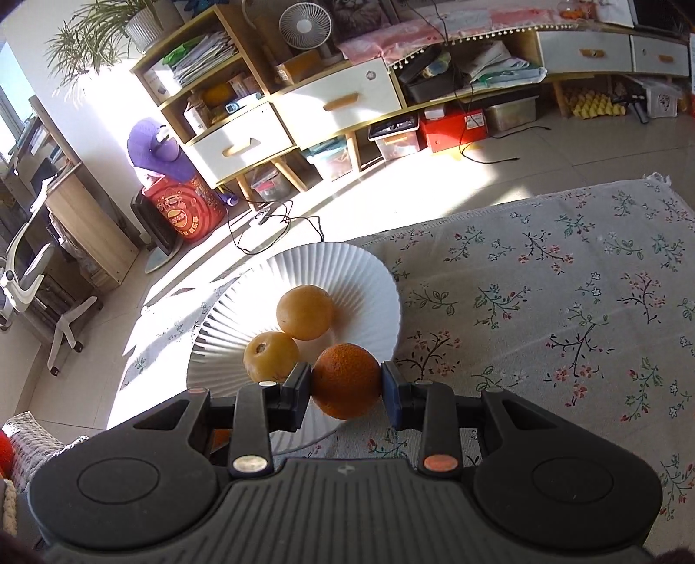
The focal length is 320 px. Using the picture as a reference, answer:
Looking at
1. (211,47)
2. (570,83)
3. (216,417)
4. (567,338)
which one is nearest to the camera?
(216,417)

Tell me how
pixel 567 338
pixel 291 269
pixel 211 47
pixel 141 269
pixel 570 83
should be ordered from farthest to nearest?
pixel 141 269 > pixel 570 83 > pixel 211 47 > pixel 291 269 > pixel 567 338

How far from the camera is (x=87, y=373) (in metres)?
1.10

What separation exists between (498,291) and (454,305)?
0.130 ft

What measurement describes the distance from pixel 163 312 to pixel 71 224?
145.5 centimetres

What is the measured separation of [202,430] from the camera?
77 millimetres

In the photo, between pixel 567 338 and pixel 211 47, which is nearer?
pixel 567 338

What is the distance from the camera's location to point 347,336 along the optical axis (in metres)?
0.27

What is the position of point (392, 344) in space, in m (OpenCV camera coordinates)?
(0.032, 0.034, 0.216)

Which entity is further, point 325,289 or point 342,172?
point 342,172

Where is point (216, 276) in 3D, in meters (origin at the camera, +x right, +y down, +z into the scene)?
(-0.449, -0.066, 1.073)

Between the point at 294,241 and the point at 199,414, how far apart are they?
0.95 meters

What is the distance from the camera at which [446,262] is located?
0.29 m

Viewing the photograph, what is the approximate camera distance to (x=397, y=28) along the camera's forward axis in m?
0.76

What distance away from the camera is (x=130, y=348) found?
1.04 meters

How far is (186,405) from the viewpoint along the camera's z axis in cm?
8.3

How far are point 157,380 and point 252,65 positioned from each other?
0.94 m

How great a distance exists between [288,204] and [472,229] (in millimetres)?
974

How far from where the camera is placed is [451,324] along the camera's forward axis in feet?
0.81

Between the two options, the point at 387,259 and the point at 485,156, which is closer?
the point at 387,259

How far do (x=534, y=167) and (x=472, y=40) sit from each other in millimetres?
477

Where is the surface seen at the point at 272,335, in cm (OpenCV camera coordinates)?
(-6.0, 3.4, 26.5)

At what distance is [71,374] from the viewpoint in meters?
1.19
